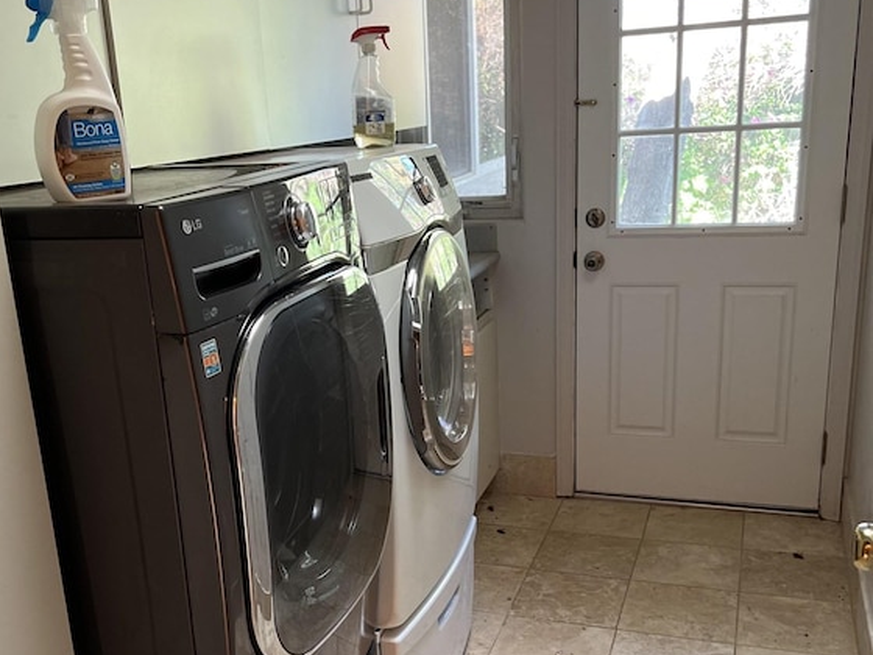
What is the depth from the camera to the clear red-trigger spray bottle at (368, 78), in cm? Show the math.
Edges: (368, 25), (375, 147)
Physical size across the view ≈ 28.8 cm
Size in pixels = √((375 - 368)² + (147 - 25)²) = 122 px
Focal length ≈ 980 px
Depth = focal length × physical size / size in pixels = 980 × 28.8 / 122 = 231.3 cm
